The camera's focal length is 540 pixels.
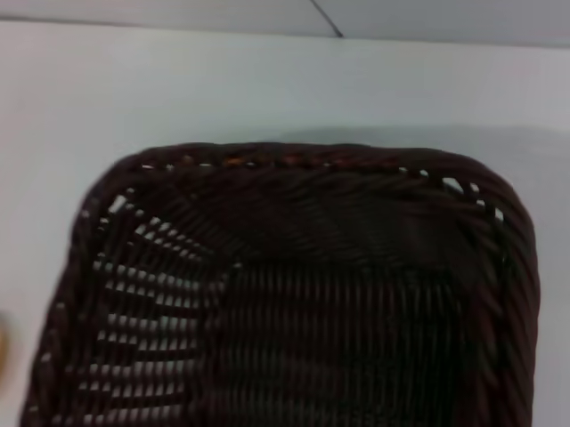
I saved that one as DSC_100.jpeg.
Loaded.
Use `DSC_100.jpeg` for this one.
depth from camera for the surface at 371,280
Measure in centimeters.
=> 33.3 cm
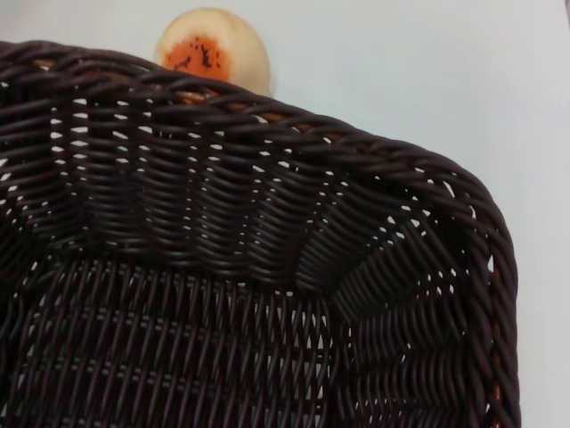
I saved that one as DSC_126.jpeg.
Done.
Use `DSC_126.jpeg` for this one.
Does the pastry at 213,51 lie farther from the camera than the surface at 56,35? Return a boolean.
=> False
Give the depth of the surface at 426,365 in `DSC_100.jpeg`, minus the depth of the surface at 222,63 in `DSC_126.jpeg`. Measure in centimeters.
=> 6.0 cm
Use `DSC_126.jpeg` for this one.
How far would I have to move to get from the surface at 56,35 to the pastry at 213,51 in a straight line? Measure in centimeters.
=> 12.5 cm
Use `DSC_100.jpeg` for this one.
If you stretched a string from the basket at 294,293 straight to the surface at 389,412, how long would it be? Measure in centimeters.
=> 9.0 cm
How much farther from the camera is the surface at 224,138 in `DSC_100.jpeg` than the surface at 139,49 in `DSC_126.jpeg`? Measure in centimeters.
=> 6.9 cm
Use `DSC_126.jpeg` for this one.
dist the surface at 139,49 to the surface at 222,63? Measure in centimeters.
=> 9.6 cm
